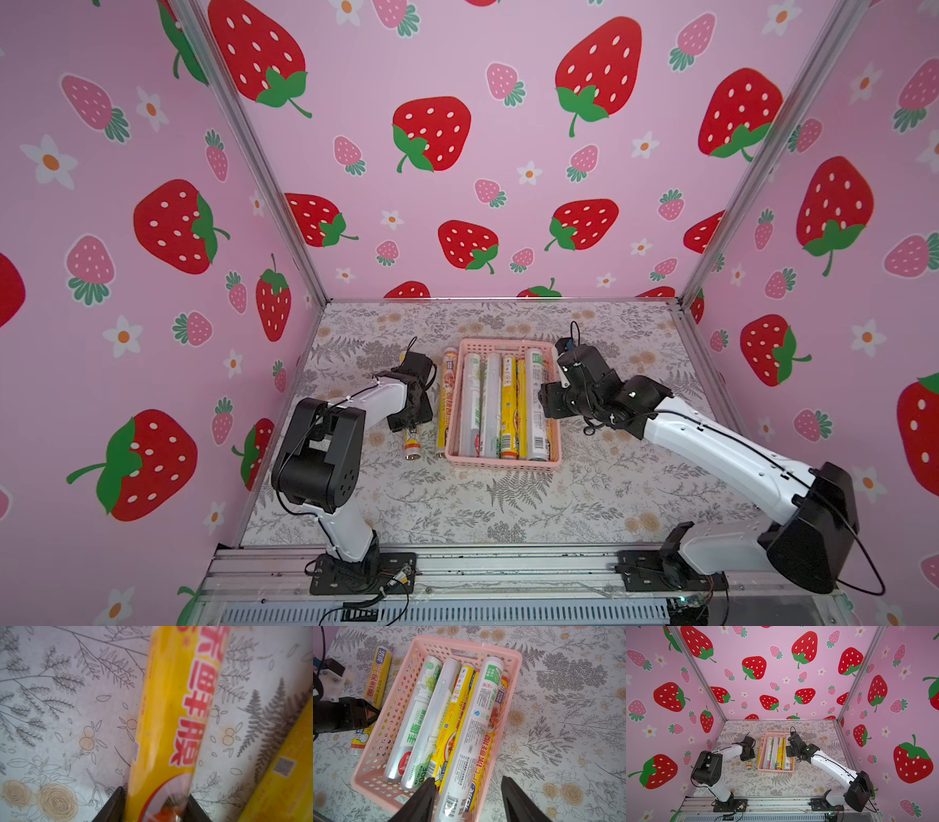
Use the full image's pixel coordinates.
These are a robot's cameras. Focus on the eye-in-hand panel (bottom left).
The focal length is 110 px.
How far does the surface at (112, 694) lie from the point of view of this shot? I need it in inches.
I'd estimate 3.3 in.
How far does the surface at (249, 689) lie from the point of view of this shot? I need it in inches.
I'd estimate 3.1 in.
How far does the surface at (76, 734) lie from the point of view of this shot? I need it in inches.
I'd estimate 3.5 in.
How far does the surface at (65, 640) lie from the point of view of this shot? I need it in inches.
I'd estimate 3.1 in.
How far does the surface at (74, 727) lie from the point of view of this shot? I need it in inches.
I'd estimate 3.5 in.
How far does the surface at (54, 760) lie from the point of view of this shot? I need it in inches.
I'd estimate 3.7 in.
